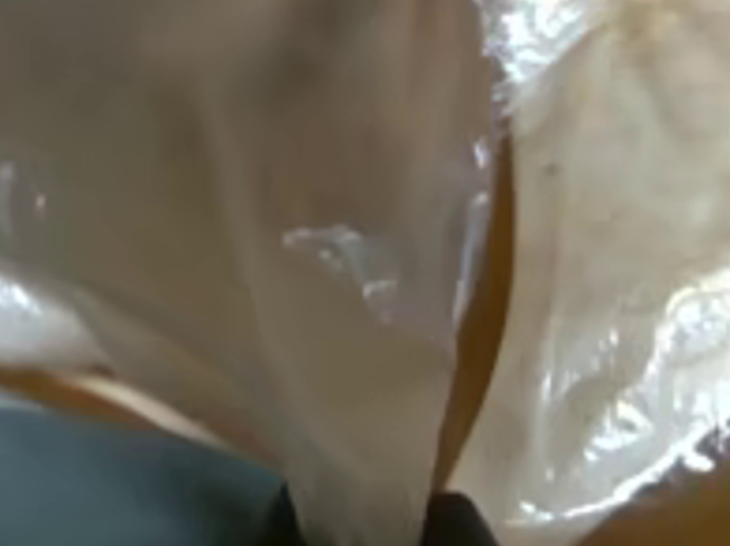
Can you tell how far point (230, 510) is from the camera?
Answer:
21.4cm
What is the distance between the camera and point (421, 525)?
Answer:
8.5cm
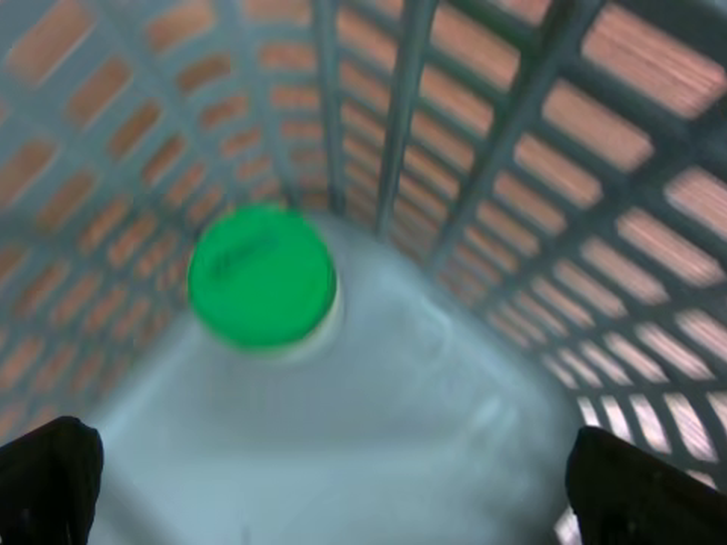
Can you tell how far point (291, 520) is from the camera?
Answer:
27.2cm
What is the distance between the camera and point (227, 182)?
Answer:
23.9cm
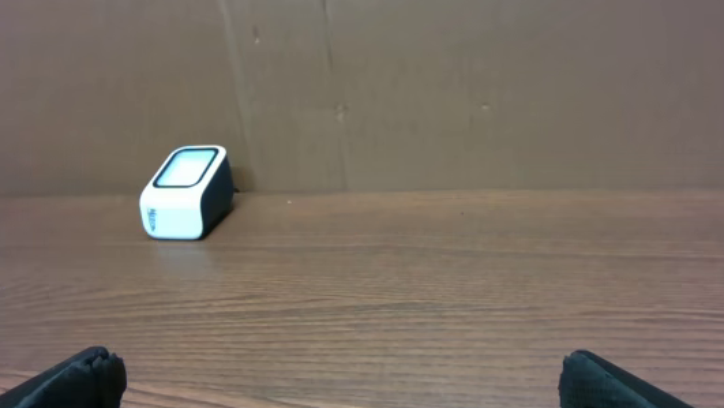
Can you tell how far point (175, 351) is from the camera?
Answer:
37.3cm
What is the distance between the camera and point (329, 210)?
Answer:
60.0cm
